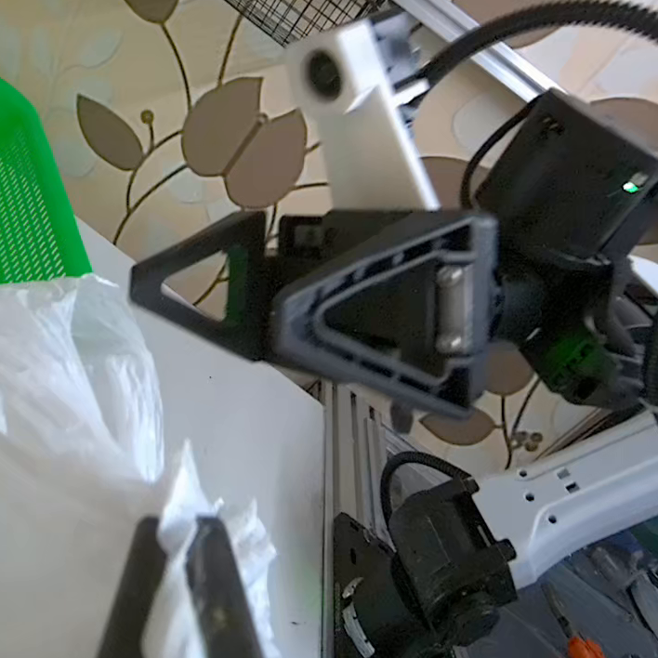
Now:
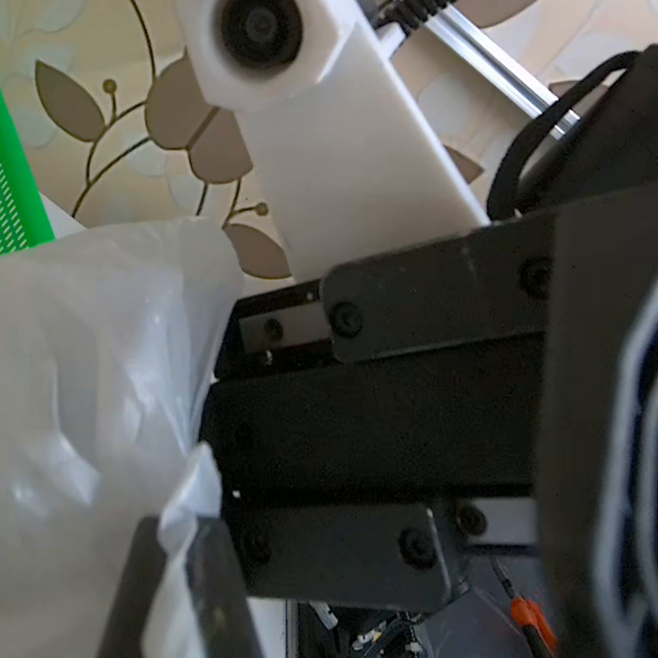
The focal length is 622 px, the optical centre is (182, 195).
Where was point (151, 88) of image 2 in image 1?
[187, 118]
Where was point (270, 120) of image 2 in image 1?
moved
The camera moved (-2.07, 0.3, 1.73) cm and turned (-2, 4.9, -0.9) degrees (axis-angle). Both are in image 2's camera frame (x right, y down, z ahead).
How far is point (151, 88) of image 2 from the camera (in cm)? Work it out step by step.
Match in image 1: (187, 118)
Lens distortion: small, but non-square pixels can throw off triangulation
Estimated depth ≈ 73.3 cm
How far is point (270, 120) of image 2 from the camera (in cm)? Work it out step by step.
Match in image 1: it moved, so can't triangulate
Estimated depth ≈ 15.6 cm
